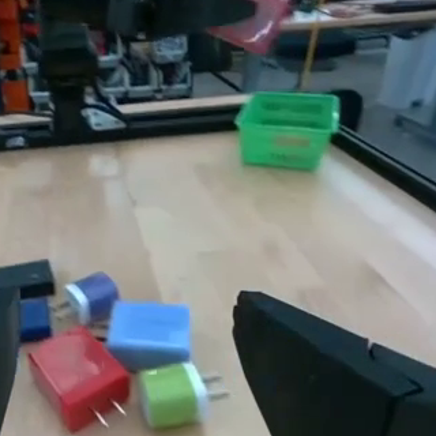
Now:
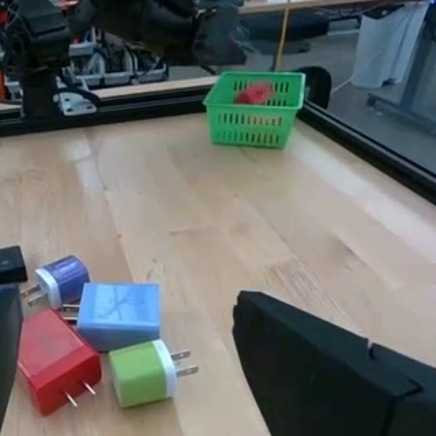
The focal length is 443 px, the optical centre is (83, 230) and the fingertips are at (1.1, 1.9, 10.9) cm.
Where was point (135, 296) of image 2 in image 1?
[165, 316]
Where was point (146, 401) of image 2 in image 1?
[176, 423]
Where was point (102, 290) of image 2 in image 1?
[132, 309]
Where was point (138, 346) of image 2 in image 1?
[168, 367]
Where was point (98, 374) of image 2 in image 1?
[127, 393]
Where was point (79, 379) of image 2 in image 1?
[108, 397]
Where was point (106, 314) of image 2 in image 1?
[136, 333]
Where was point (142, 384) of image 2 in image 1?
[171, 406]
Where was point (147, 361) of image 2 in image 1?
[178, 383]
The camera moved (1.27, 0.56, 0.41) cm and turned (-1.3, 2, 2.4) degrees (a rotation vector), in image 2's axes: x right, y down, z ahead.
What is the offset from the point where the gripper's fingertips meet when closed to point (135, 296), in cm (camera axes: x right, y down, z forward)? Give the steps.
Match in image 1: (165, 316)
Lens distortion: small
With the camera's turn undone = (165, 316) rotated by (1.3, -2, -2.4) degrees = (152, 302)
Parallax in x = 152 - 135 = 17 px
Pixels from centre = 152 - 83 = 69 px
Depth = (focal length · move right - pixels from centre · move ahead) / parallax = (443 · 1.27 - 69 · 0.41) / 17 = (562.61 - 28.29) / 17 = 534.32 / 17 = 31.4 cm
Right of the camera = (x - centre x) · depth / focal length = (135 - 83) · 31.4 / 443 = 3.7 cm
Down from the camera = (y - centre y) · depth / focal length = (296 - 230) · 31.4 / 443 = 4.7 cm
Offset = (right, down, depth) - fingertips = (3.7, 4.7, 31.4) - (1.1, 1.9, 10.9) = (2.6, 2.8, 20.5) cm
Would the fingertips close on that exact spot? no
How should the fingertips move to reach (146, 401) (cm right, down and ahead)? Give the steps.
Match in image 1: (176, 423)
Lens distortion: small
With the camera's turn undone = (176, 423) rotated by (1.3, -2, -2.4) degrees = (167, 406)
Parallax in x = 167 - 146 = 21 px
Pixels from centre = 167 - 83 = 84 px
Depth = (focal length · move right - pixels from centre · move ahead) / parallax = (443 · 1.27 - 84 · 0.41) / 21 = (562.61 - 34.44) / 21 = 528.17 / 21 = 25.2 cm
Right of the camera = (x - centre x) · depth / focal length = (146 - 83) · 25.2 / 443 = 3.6 cm
Down from the camera = (y - centre y) · depth / focal length = (401 - 230) · 25.2 / 443 = 9.7 cm
Offset = (right, down, depth) - fingertips = (3.6, 9.7, 25.2) - (1.1, 1.9, 10.9) = (2.5, 7.8, 14.3) cm
Would the fingertips close on that exact spot? no
